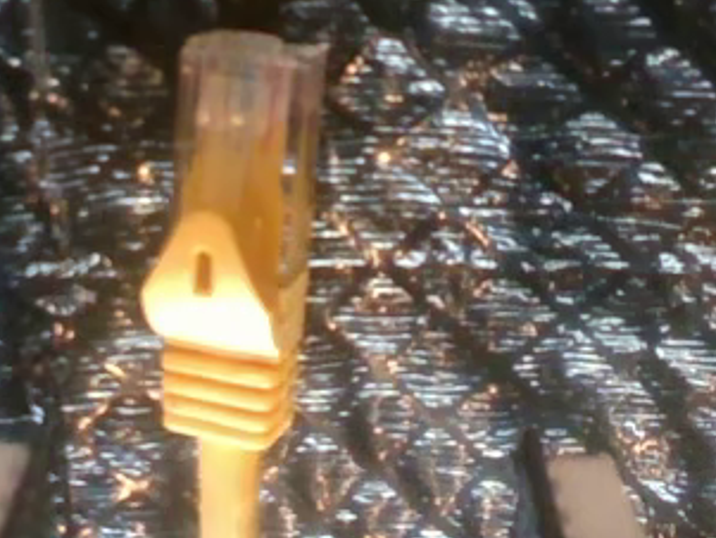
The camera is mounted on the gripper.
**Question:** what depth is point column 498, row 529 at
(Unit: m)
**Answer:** 0.160 meters

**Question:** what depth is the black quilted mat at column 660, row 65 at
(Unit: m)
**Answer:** 0.134 meters

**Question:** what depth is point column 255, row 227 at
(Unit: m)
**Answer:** 0.125 meters

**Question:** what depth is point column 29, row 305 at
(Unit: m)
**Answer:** 0.138 meters

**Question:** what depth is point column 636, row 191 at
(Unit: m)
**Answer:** 0.140 meters

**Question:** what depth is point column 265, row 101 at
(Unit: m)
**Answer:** 0.124 meters

